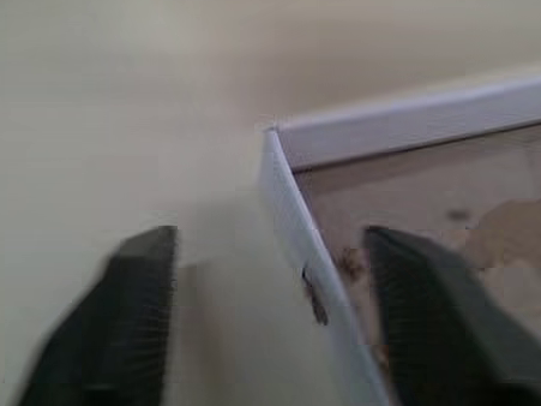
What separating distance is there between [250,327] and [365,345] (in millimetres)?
29

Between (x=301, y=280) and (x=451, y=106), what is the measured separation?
64 millimetres

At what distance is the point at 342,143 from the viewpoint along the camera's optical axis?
0.13 m

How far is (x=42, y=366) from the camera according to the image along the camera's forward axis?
0.215 feet

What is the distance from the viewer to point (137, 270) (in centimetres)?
7.7

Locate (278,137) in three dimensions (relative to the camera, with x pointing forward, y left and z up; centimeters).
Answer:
(11.6, -0.2, 1.6)

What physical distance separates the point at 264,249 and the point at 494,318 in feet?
0.20

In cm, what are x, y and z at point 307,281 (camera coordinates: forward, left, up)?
(11.0, -0.8, -1.8)

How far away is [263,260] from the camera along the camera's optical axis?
0.387 feet

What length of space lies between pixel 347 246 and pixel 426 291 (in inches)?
1.92

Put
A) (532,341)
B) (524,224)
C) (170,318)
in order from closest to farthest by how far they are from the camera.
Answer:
(532,341)
(170,318)
(524,224)

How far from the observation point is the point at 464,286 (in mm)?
72

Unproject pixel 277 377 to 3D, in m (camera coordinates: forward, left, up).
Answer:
(0.102, -0.001, -0.038)

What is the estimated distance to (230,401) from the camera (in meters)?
0.10

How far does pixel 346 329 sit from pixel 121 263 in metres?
0.04

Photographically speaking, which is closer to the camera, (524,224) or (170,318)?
(170,318)

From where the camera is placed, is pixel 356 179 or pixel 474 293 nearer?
pixel 474 293

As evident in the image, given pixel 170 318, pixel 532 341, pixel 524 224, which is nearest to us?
pixel 532 341

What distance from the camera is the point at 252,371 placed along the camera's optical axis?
0.10 metres

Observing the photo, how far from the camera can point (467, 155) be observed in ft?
0.49

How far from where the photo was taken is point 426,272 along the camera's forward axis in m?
0.08
